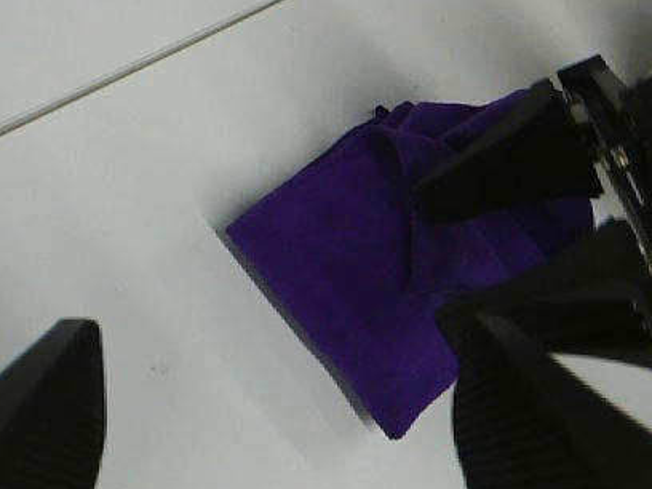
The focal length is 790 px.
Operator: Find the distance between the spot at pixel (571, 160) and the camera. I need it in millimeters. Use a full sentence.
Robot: The spot at pixel (571, 160) has a depth from the camera of 323 mm.
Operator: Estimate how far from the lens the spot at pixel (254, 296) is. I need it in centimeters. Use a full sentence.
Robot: Along the camera's viewing axis, the spot at pixel (254, 296) is 37.1 cm out.
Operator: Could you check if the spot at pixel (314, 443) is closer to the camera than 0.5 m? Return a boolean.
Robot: True
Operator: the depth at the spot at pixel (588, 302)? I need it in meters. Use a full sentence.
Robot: The spot at pixel (588, 302) sits 0.257 m from the camera.
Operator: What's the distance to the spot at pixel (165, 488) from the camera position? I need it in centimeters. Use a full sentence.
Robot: The spot at pixel (165, 488) sits 32.6 cm from the camera.
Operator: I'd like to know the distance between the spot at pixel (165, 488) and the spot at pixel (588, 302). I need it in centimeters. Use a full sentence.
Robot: A straight line from the spot at pixel (165, 488) to the spot at pixel (588, 302) would be 18.1 cm long.
